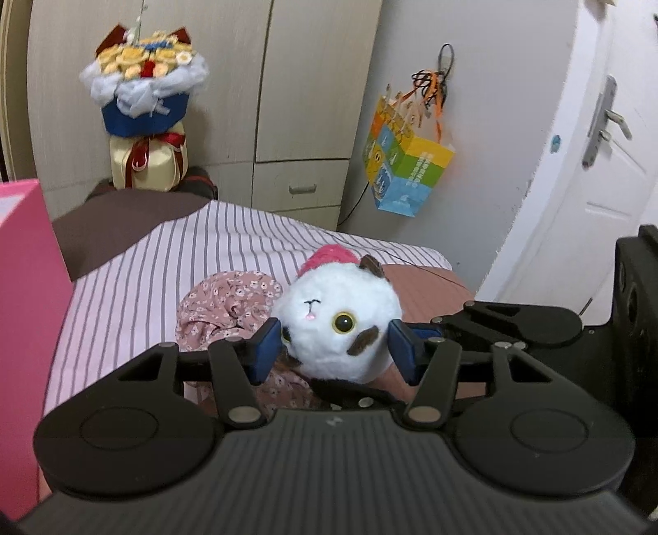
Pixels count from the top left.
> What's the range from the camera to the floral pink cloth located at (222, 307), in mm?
197 millimeters.
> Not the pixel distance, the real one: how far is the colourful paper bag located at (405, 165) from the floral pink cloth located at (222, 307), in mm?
518 millimeters.
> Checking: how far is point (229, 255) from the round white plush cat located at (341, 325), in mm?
179 millimeters.
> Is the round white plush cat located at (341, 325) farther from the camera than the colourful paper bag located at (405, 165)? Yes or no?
No.
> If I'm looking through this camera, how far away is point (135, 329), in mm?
192 millimeters.
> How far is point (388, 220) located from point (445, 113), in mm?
365 millimeters.
